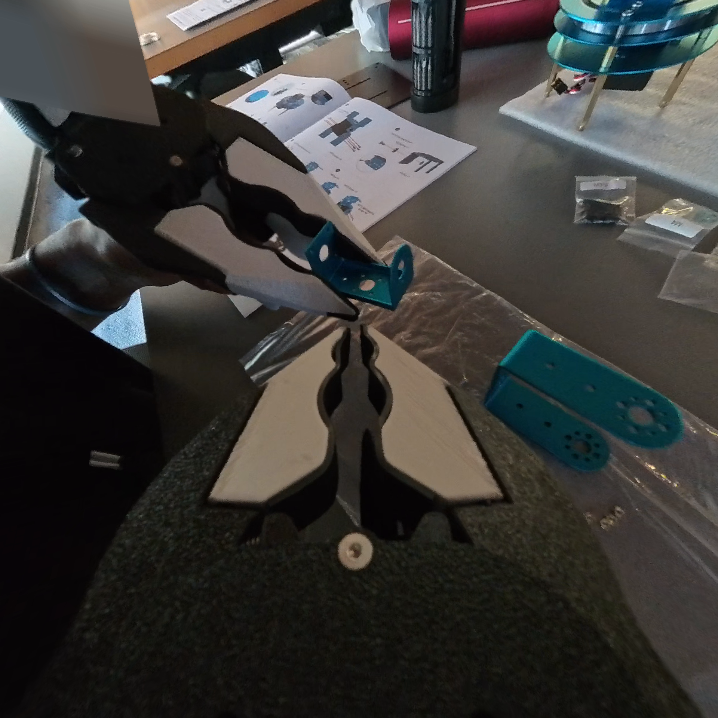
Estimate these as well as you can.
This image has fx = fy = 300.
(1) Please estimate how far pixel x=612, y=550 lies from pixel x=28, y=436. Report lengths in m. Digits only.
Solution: 0.291
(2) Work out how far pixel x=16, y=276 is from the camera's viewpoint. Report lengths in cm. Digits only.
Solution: 21.2
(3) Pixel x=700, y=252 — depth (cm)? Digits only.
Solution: 19.8
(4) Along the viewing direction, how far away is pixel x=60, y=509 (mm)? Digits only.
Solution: 149
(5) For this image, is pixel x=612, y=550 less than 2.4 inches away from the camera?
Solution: No.
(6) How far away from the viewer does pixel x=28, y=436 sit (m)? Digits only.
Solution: 0.151
